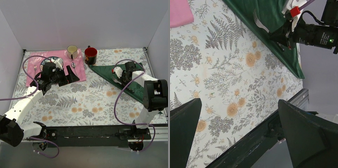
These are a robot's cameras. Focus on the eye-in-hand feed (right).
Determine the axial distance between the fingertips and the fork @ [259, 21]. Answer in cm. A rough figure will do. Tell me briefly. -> 38 centimetres along the approach axis.
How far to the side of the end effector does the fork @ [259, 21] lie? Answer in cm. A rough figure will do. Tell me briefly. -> Something like 6 centimetres right.
